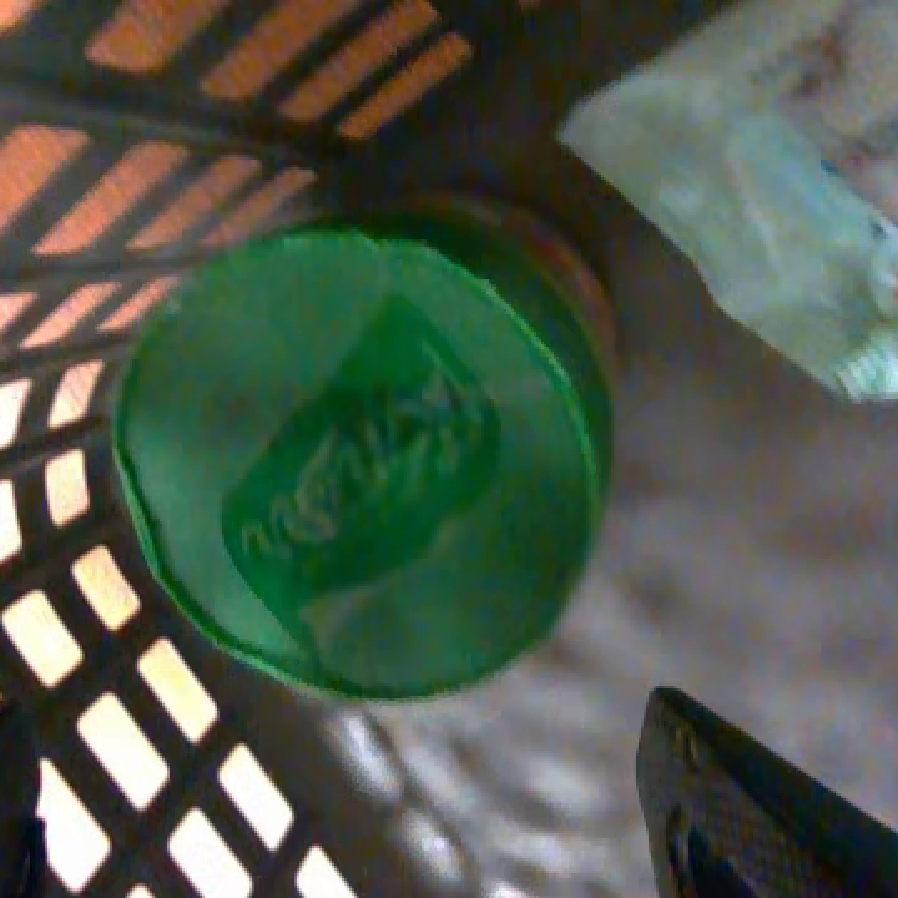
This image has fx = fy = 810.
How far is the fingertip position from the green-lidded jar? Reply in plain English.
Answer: The distance from the fingertips to the green-lidded jar is 4.1 cm.
